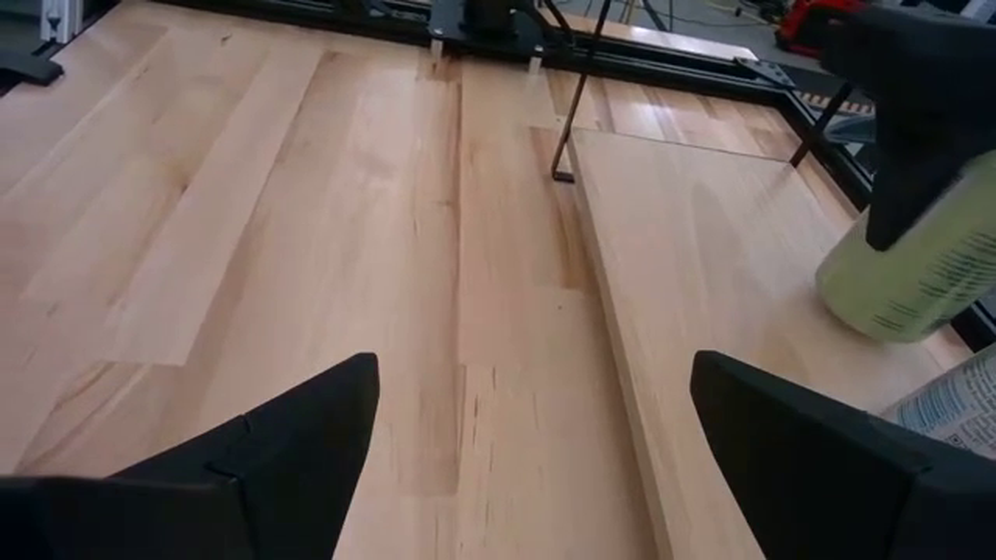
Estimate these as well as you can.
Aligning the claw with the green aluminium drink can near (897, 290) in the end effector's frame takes 19.4 centimeters to the right and 3.7 centimeters down.
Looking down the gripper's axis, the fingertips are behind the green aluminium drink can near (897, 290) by 14.2 centimeters.
